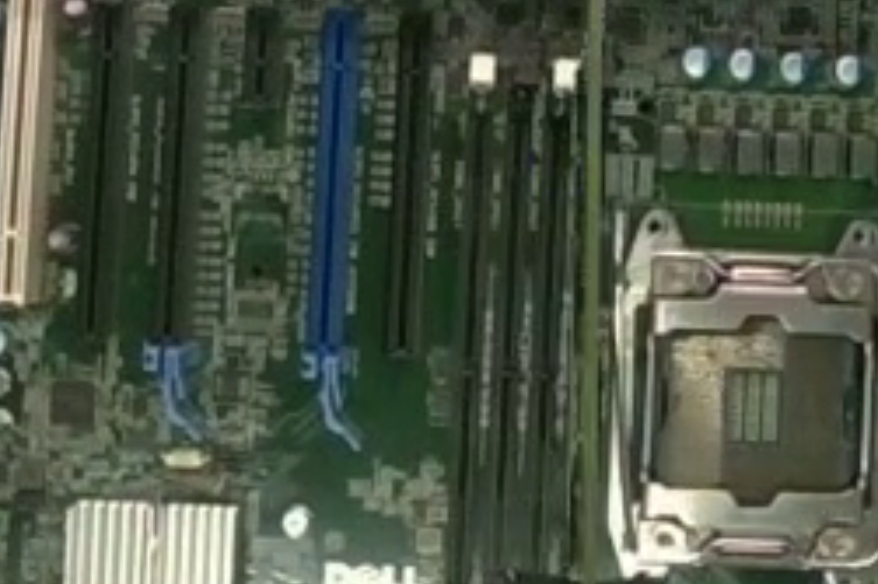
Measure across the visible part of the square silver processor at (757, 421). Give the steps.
Actual size ≈ 8.2 cm
Opposite edges: (757, 253), (757, 564)
Size in pixels = 564 - 253 = 311 px
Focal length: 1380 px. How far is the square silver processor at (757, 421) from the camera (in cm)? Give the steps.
Depth = focal length × actual size / size in pixels = 1380 × 8.2 / 311 = 36.4 cm
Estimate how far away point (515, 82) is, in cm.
35.8
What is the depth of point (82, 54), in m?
0.37
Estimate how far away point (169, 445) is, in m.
0.37
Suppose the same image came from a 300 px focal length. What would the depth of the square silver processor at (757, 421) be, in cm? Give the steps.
Depth = focal length × actual size / size in pixels = 300 × 8.2 / 311 = 7.9 cm
